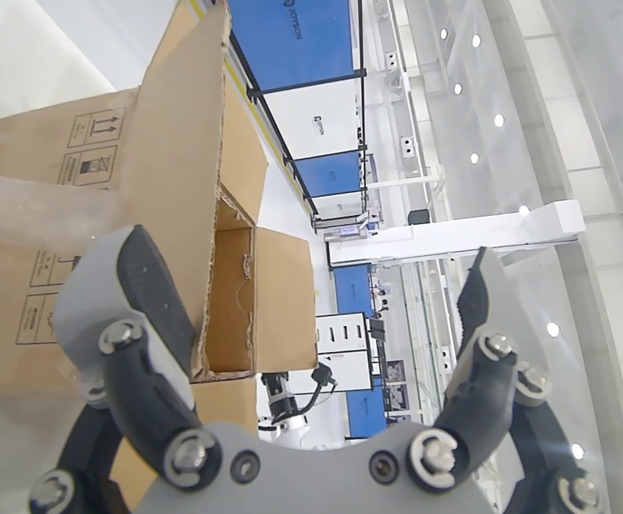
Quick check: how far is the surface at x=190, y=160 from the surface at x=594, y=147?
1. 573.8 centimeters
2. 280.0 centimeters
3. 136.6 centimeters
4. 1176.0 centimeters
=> 1.
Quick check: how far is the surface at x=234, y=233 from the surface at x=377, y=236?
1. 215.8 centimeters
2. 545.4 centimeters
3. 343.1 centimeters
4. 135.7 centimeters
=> 2.
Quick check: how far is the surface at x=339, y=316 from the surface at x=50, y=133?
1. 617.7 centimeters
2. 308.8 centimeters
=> 2.
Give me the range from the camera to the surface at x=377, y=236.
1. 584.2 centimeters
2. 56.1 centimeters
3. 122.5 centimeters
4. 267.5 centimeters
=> 1.
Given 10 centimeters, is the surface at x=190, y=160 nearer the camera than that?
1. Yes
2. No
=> 2.
